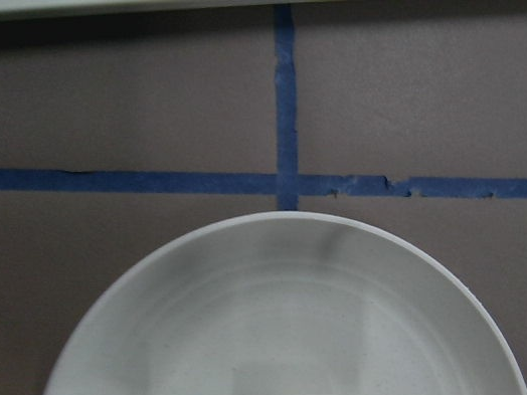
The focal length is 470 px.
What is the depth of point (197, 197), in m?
0.217
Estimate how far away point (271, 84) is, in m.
0.224
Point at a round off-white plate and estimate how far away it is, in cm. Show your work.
Position in the image: (259, 307)
Edges: (66, 347), (507, 347)
Apparent span = 507 - 66 = 441 px
Actual span ≈ 18.0 cm
Depth = focal length * actual span / apparent span = 470 * 18.0 / 441 = 19.2 cm
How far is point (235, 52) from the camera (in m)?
0.224
